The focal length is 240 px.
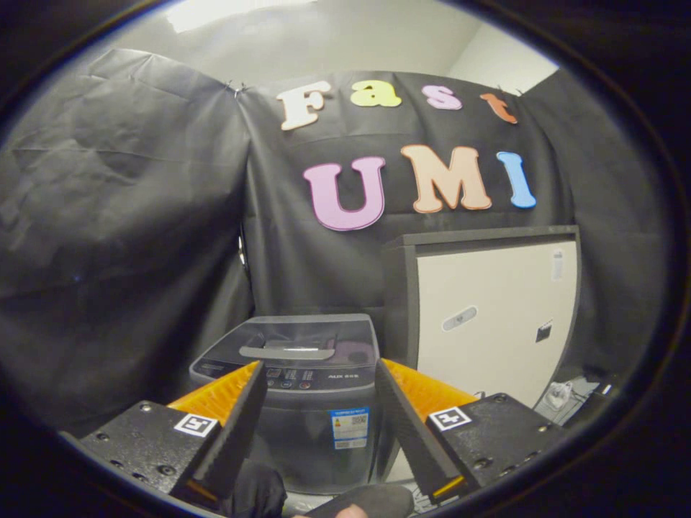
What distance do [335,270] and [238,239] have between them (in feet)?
0.988

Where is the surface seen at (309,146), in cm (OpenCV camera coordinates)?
(-8.1, -31.5, 50.8)

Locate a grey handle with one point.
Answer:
(287, 352)

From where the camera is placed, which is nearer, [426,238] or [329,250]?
[426,238]

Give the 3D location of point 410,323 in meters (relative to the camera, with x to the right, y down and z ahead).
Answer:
(0.083, 0.091, 0.279)

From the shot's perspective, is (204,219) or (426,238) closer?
(426,238)

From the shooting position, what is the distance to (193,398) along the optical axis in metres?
0.079

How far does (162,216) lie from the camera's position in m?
0.378

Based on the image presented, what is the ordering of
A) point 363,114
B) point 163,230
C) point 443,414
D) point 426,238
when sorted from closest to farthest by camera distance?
point 443,414
point 426,238
point 163,230
point 363,114

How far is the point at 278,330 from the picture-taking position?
0.508 metres

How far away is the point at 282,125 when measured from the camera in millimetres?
507

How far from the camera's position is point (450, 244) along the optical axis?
281 mm

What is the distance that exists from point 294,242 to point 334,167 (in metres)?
0.223

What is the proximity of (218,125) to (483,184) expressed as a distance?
0.719 metres

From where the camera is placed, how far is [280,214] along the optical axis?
0.533 metres

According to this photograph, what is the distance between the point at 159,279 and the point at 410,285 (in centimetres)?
47.9

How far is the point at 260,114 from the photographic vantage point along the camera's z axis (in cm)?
50.1

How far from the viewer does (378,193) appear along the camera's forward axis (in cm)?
51.7

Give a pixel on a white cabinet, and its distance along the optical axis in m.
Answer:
(494, 324), 0.279 m
